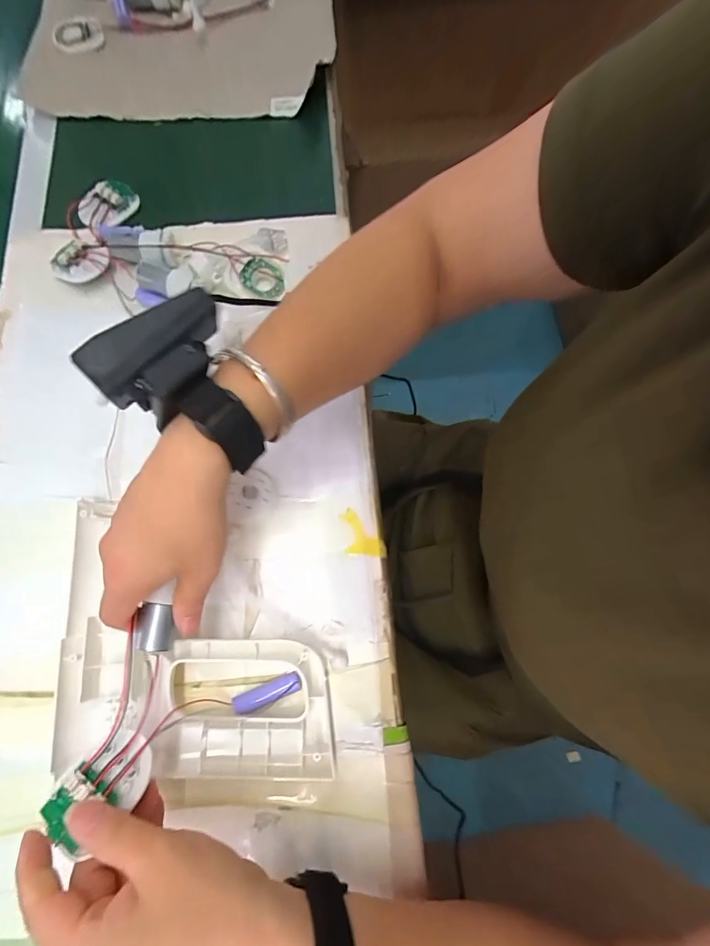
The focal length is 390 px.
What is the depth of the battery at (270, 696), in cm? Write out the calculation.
Endpoints: (232, 709), (301, 678)
True span ≈ 5.5 cm
Apparent span = √((301 − 232)² + (709 − 678)²) = 76 px
Depth = focal length × true span ÷ apparent span = 390 × 5.5 ÷ 76 = 28.2 cm
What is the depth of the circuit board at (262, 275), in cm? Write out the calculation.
Endpoints: (239, 278), (284, 278)
True span ≈ 4.2 cm
Apparent span = 284 − 239 = 45 px
Depth = focal length × true span ÷ apparent span = 390 × 4.2 ÷ 45 = 36.4 cm
